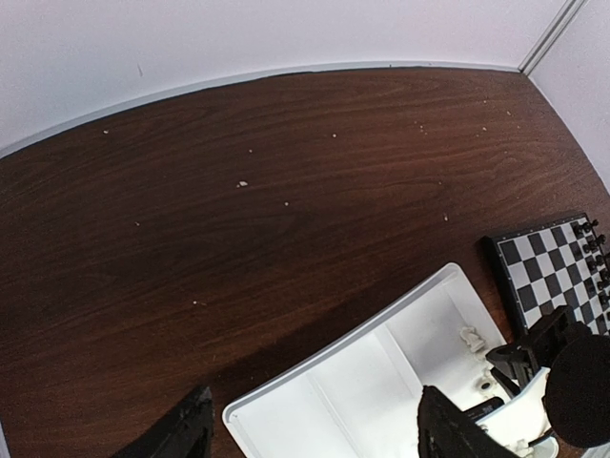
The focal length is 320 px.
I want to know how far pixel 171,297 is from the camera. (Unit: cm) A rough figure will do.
around 29 cm
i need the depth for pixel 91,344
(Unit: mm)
around 255 mm
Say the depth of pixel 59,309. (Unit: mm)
around 260 mm
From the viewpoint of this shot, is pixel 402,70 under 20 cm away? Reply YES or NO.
NO
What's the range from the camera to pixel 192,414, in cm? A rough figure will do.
around 8 cm
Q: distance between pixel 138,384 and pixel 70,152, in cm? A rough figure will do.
around 31 cm
